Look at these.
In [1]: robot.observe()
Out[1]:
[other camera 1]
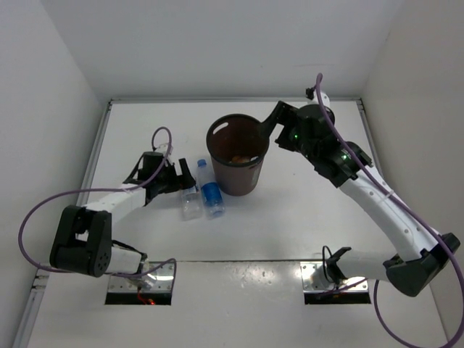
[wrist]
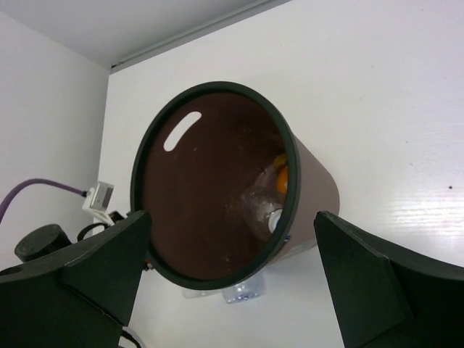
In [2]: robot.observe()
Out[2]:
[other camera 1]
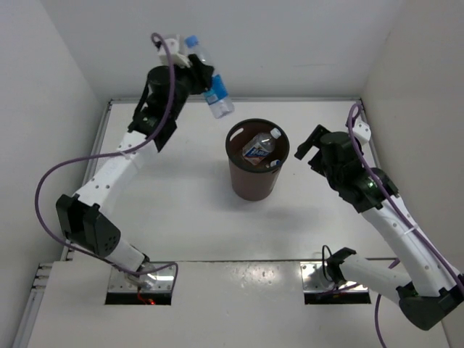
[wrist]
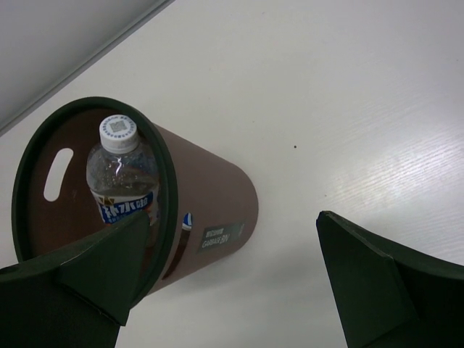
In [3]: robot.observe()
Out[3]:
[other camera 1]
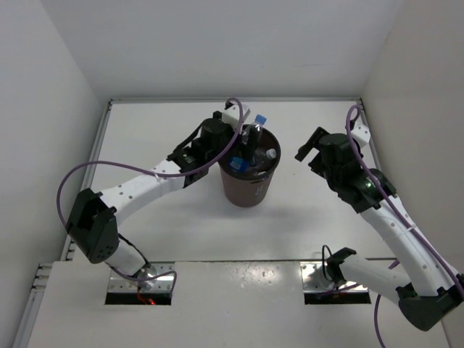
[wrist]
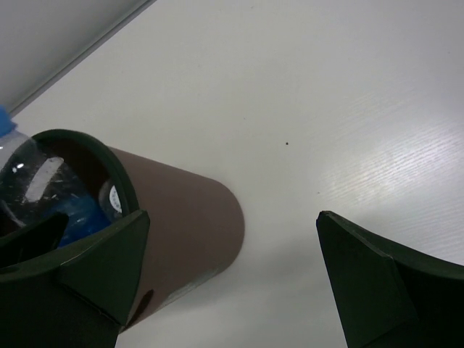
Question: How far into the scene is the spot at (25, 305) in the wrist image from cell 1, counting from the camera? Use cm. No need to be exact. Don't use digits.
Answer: Six centimetres.

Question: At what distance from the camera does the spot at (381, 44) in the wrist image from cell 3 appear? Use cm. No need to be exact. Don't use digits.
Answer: Thirty-eight centimetres.

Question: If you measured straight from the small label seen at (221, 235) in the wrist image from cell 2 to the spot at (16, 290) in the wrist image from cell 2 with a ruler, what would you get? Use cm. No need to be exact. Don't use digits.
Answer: Twenty-six centimetres.

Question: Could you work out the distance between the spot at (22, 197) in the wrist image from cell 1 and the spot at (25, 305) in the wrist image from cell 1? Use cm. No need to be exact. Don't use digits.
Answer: Eighty-two centimetres.

